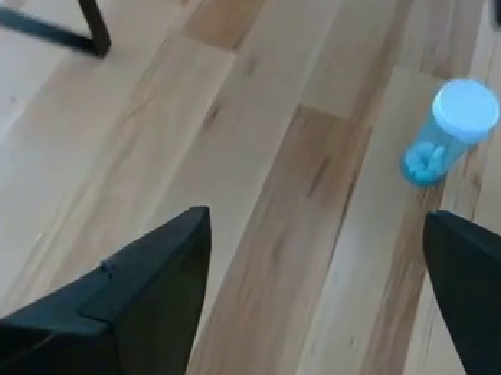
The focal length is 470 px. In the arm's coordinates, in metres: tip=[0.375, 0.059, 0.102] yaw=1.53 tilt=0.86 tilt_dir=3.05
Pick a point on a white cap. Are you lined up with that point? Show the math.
White cap: pixel (464, 108)
Where the gripper would land if lowered straight down: (292, 314)
Error right in the image ≈ 0.066 m
Error up in the image ≈ 0.072 m
Image right, in the arm's axes = (cos(yaw), sin(yaw)) = (cos(1.53), sin(1.53)) = (0.041, 0.999)
Image up, in the arm's axes = (-sin(yaw), cos(yaw)) = (-0.999, 0.041)
Move = error right × image right + error up × image up = 0.066 × (0.041, 0.999) + 0.072 × (-0.999, 0.041) = (-0.069, 0.069) m
Goal = tip + move = (0.375, 0.059) + (-0.069, 0.069) = (0.306, 0.128) m
Distance to move = √((-0.069)² + 0.069²) = 0.098 m
Lined up (within 0.02 m)? 0.098 ≥ 0.02, so no
